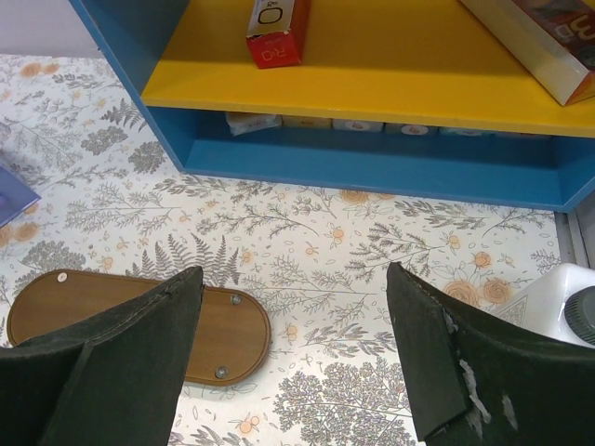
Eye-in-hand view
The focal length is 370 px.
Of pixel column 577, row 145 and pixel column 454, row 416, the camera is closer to pixel column 454, row 416.
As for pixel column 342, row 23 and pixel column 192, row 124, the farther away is pixel column 192, row 124.
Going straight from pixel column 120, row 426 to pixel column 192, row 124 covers 0.495 m.
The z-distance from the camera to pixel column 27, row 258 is 0.483 m.
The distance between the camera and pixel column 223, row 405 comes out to 0.378 m.
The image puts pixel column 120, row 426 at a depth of 0.080 m.
